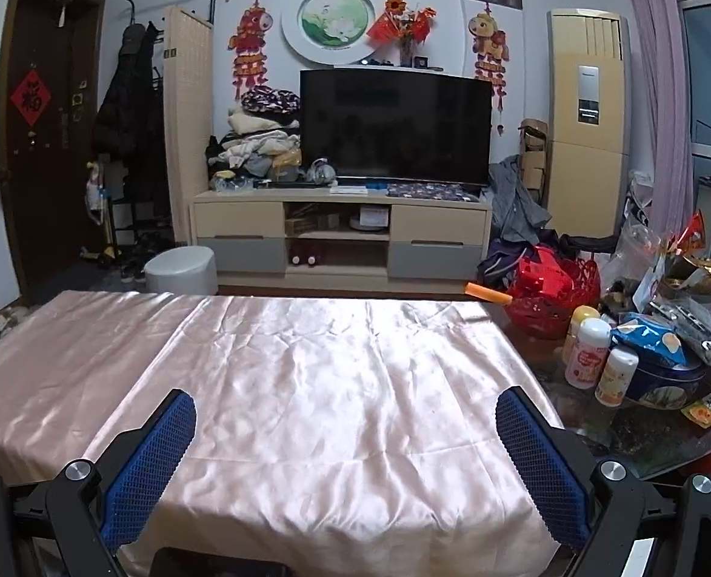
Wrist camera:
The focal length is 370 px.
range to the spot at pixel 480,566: 31.8 cm
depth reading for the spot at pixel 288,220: 177.8 cm
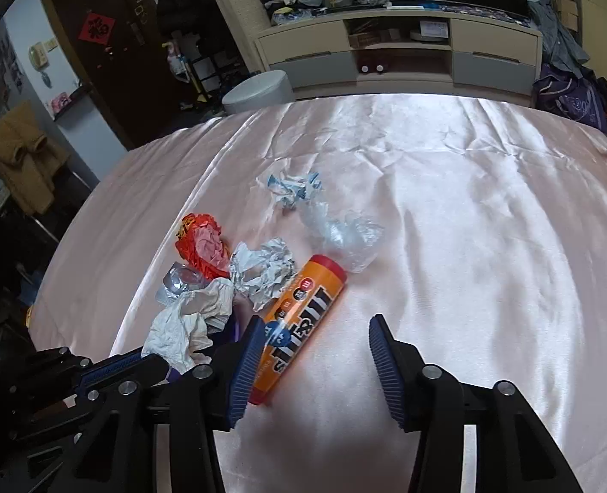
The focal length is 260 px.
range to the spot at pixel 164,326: 12.5 cm
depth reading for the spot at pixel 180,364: 11.6 cm
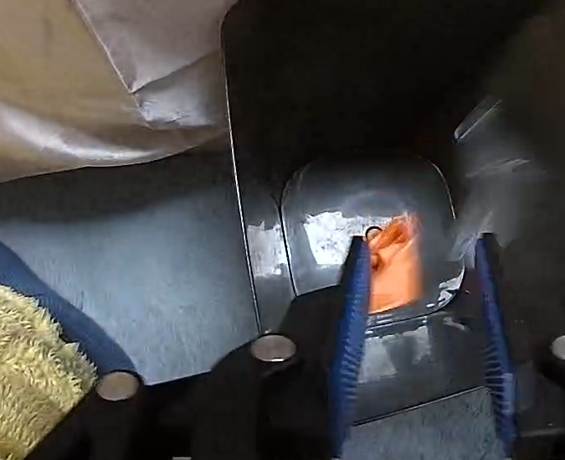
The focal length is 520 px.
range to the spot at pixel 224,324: 42.7 cm
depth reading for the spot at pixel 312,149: 40.7 cm
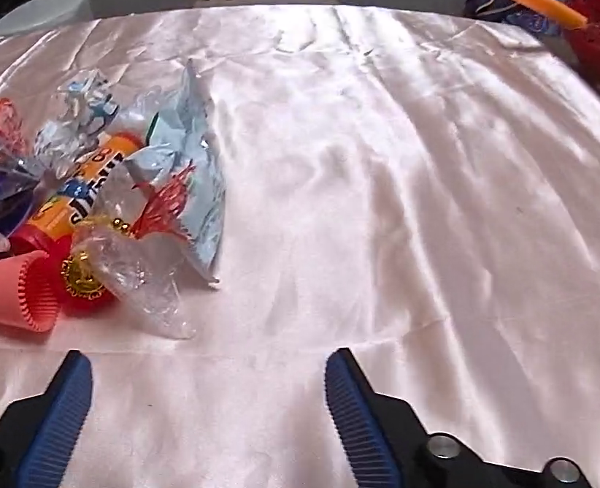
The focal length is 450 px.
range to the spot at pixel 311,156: 27.7 cm
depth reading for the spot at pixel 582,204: 25.9 cm
